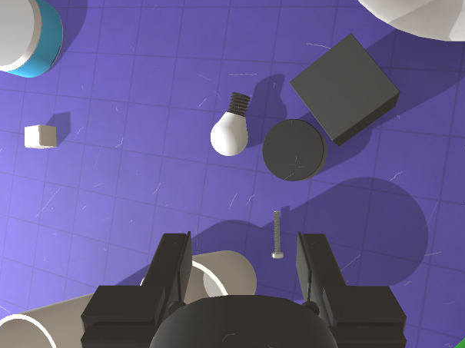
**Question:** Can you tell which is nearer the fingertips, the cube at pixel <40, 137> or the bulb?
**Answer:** bulb

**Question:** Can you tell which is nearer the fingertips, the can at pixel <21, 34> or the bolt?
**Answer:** bolt

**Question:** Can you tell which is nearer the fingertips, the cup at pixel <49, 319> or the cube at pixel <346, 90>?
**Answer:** cube

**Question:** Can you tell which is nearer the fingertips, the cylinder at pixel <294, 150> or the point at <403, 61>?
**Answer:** cylinder at pixel <294, 150>

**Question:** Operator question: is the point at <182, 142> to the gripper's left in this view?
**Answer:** yes

